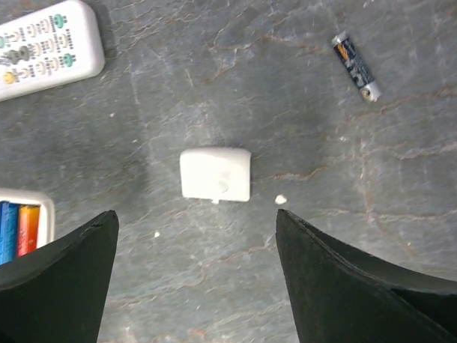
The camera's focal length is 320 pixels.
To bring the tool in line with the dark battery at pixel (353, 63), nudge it right.
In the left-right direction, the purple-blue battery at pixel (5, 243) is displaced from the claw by 10 centimeters left.
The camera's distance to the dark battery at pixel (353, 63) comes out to 18 centimeters.
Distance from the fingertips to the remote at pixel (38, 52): 17 centimeters.
